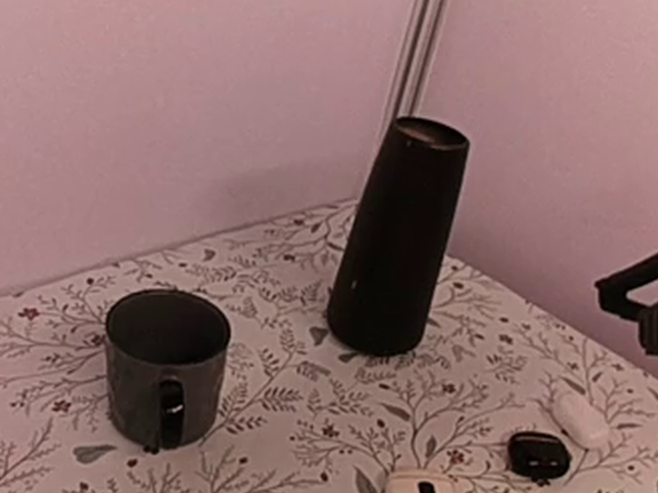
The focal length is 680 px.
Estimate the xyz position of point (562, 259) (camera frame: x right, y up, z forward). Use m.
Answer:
(0.289, -0.015, 0.812)

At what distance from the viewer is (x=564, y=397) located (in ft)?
1.99

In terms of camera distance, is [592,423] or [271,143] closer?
[592,423]

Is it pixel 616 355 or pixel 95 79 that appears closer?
pixel 95 79

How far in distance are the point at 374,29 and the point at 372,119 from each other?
0.13 meters

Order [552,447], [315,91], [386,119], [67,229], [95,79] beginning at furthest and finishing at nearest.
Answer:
[386,119], [315,91], [67,229], [95,79], [552,447]

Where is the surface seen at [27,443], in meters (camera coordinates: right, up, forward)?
(-0.223, -0.141, 0.453)

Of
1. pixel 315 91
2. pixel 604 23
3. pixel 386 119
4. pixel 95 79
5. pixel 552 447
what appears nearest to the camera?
pixel 552 447

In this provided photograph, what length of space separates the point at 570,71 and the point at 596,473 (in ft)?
1.51

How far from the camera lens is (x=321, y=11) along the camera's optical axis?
740 millimetres

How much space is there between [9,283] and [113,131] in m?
0.17

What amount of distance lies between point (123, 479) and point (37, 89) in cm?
32.6

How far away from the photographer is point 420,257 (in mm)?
595

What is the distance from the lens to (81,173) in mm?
612

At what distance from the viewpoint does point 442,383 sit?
622 mm

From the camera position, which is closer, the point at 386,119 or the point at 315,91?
the point at 315,91

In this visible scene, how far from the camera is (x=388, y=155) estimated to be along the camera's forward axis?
0.57 m

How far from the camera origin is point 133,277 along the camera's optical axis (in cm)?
67.3

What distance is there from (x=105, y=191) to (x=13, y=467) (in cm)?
29.7

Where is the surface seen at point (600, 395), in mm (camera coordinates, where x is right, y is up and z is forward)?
(278, -153, 651)

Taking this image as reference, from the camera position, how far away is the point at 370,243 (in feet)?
1.96

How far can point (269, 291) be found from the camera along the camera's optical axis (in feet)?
2.30

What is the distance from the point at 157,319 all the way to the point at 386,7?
1.667ft
